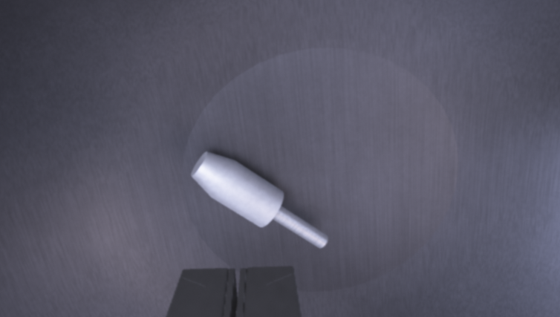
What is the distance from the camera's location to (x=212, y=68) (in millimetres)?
125

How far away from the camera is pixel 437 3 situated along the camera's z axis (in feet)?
0.385

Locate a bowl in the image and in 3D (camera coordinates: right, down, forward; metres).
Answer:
[319,106], at (0.010, -0.013, 0.131)

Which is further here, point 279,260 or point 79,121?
point 279,260

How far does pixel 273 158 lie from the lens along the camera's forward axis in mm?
137

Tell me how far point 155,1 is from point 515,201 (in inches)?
4.06

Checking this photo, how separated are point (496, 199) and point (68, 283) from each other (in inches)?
4.45

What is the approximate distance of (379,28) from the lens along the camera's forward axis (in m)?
0.122

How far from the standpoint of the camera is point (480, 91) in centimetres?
13.0

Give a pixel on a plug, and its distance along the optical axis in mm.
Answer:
(249,195), 130 mm

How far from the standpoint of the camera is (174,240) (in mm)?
146

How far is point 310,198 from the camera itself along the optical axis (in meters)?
0.143

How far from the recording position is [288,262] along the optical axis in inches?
5.99

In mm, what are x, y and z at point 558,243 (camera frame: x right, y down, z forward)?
(73, 22, 139)

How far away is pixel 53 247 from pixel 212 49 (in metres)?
0.061

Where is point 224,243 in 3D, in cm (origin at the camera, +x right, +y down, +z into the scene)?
(-1.5, 2.3, 14.8)

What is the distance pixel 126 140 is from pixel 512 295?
11.2cm
